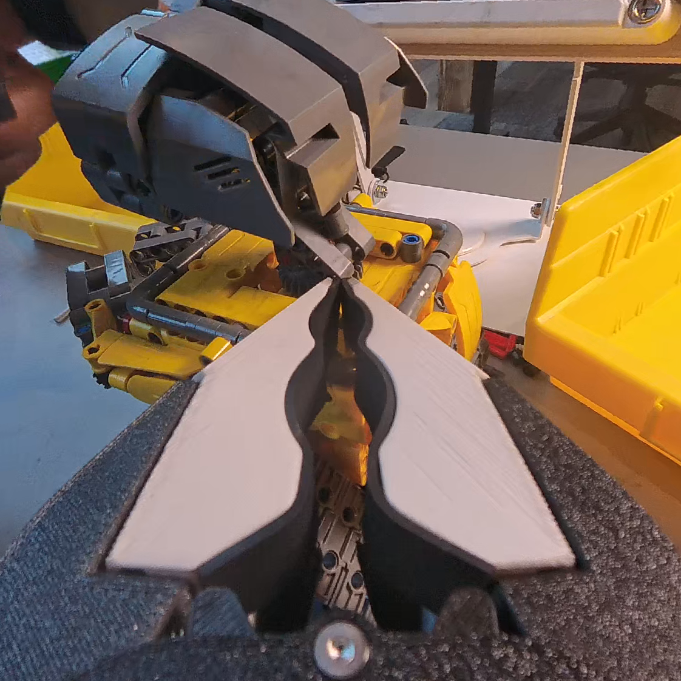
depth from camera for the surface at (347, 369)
Around 5.4in.

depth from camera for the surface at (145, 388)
Around 6.1in.

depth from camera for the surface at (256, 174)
Around 4.6in.

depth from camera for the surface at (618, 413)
Around 8.4in.

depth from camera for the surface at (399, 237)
Around 6.6in.

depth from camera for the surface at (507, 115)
Around 96.2in.

